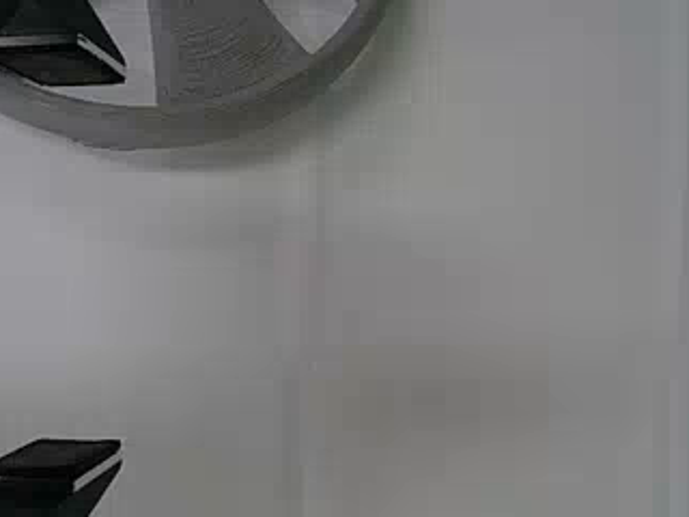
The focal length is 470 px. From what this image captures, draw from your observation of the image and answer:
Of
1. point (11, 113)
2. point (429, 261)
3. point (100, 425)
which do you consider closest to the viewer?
point (11, 113)

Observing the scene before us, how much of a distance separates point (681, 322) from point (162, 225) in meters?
0.376

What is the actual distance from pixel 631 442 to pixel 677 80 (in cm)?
27.8

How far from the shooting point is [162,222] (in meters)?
0.274

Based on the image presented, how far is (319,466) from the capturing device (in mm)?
288

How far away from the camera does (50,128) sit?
0.226 metres

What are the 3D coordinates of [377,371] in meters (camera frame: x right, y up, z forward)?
(0.022, -0.073, 0.298)

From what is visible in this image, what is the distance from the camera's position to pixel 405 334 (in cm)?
30.3

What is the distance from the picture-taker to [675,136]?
35.0 centimetres

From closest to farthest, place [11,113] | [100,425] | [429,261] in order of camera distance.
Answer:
[11,113]
[100,425]
[429,261]

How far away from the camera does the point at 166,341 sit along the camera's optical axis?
272mm

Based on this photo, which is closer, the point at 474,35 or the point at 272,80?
the point at 272,80

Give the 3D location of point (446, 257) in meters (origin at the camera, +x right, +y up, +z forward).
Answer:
(0.069, 0.001, 0.311)

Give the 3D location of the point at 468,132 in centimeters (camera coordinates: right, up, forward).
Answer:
(8.5, 8.6, 31.8)

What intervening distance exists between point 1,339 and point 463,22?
34.6 cm

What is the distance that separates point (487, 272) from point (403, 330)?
0.071 meters

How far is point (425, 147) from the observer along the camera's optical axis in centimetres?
31.1

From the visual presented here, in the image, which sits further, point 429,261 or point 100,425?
point 429,261

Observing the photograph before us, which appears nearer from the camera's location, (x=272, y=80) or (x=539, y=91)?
(x=272, y=80)

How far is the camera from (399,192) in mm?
306

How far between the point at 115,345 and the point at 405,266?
0.594 feet

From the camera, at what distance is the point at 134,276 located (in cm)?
26.9

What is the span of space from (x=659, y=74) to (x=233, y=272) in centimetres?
35.0
